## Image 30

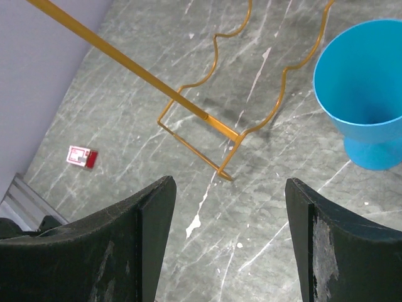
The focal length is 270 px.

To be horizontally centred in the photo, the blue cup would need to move left.
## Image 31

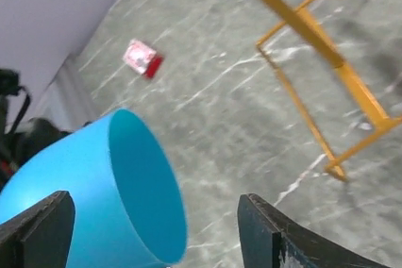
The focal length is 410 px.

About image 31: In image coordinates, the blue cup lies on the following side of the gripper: left.
